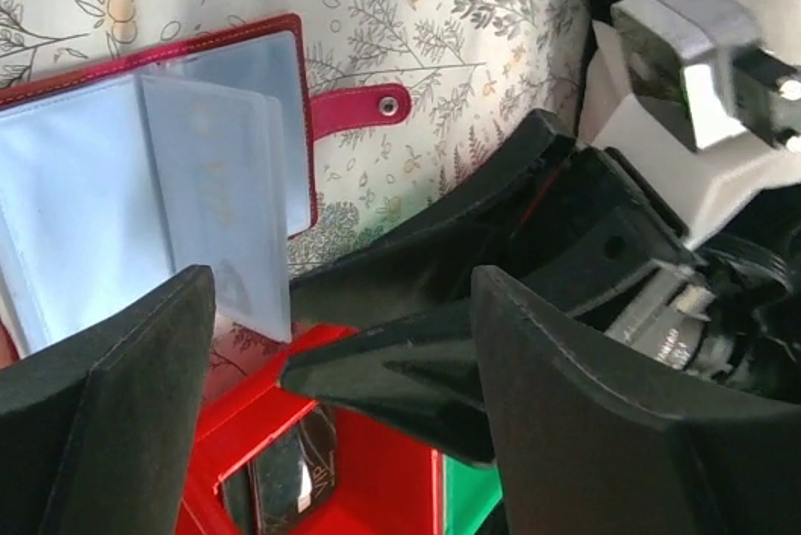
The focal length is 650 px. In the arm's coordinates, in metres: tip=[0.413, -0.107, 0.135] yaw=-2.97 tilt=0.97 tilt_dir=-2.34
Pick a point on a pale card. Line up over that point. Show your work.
Pale card: pixel (217, 190)
Going straight down, the gripper lands at: (90, 164)
Offset right in the image ≈ 0.030 m
Offset up in the image ≈ -0.010 m
Image right, in the arm's axes = (cos(yaw), sin(yaw)) = (cos(-2.97), sin(-2.97)) = (-0.985, -0.171)
Image up, in the arm's axes = (-sin(yaw), cos(yaw)) = (0.171, -0.985)
Move = offset right * image right + offset up * image up = 0.030 * (-0.985, -0.171) + (-0.010) * (0.171, -0.985) = (-0.031, 0.005) m
New position = tip + move = (0.413, -0.107) + (-0.031, 0.005) = (0.382, -0.102) m
Length of the move = sqrt((-0.031)^2 + 0.005^2) = 0.031 m
Lined up before the move (within 0.02 m)? 0.031 >= 0.02, so no
